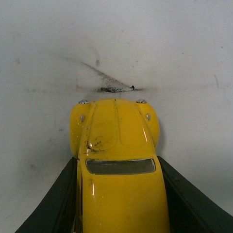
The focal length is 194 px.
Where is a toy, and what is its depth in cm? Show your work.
Position in the image: (116, 165)
Opposite edges: (77, 169), (159, 164)
Size in the image = √((159 - 77)² + (169 - 164)²) = 82 px
True size ≈ 3.6 cm
Depth = focal length · true size / size in the image = 194 · 3.6 / 82 = 8.5 cm
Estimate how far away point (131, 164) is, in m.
0.082
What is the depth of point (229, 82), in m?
0.133
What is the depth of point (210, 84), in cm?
13.2
